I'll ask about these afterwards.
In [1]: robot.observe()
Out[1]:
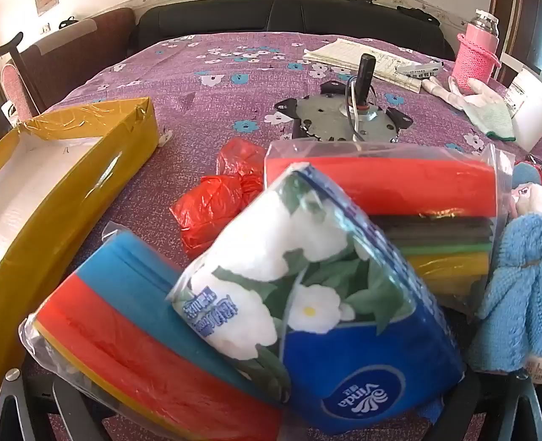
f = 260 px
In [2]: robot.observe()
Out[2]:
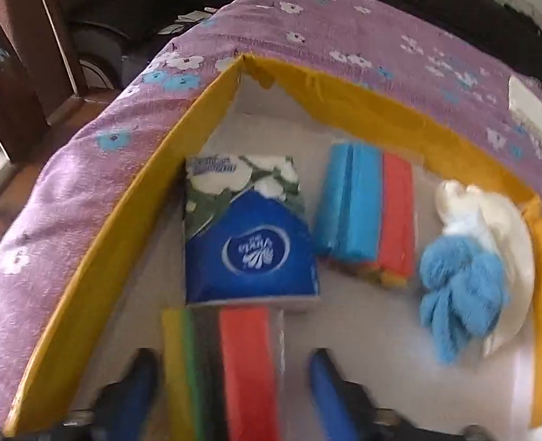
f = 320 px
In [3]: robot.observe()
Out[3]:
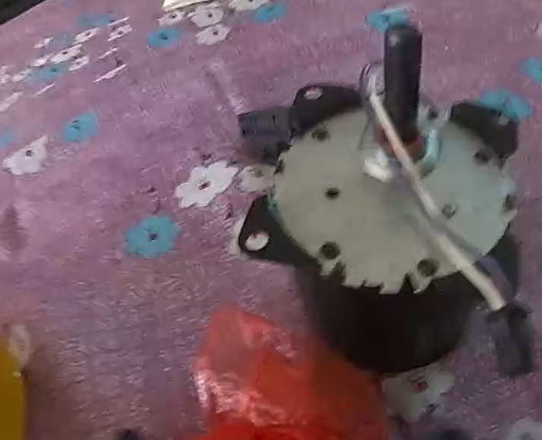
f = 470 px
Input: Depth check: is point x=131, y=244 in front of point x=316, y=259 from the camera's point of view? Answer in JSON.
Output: {"value": false}
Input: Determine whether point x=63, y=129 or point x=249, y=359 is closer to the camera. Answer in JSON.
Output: {"value": "point x=249, y=359"}
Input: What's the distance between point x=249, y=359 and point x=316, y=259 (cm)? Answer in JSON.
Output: {"value_cm": 2.8}
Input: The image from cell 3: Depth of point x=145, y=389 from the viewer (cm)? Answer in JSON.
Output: {"value_cm": 14.0}
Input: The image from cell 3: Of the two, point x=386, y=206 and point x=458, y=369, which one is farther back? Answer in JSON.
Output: {"value": "point x=458, y=369"}
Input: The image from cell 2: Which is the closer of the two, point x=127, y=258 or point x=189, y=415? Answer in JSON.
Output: {"value": "point x=189, y=415"}
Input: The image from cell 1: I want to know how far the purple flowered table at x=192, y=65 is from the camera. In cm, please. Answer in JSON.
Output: {"value_cm": 34.4}
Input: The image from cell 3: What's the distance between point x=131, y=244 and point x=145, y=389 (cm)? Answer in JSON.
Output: {"value_cm": 6.4}
